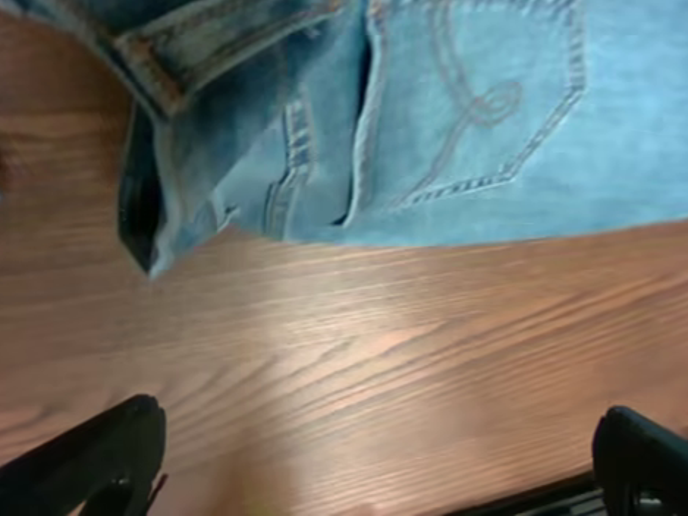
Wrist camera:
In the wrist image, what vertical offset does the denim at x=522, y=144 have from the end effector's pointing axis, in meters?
Should be 0.008 m up.
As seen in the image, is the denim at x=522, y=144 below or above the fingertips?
The denim at x=522, y=144 appears above the fingertips in the image.
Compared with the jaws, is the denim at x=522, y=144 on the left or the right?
Right.
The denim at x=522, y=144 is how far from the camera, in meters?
It's 0.272 m away.
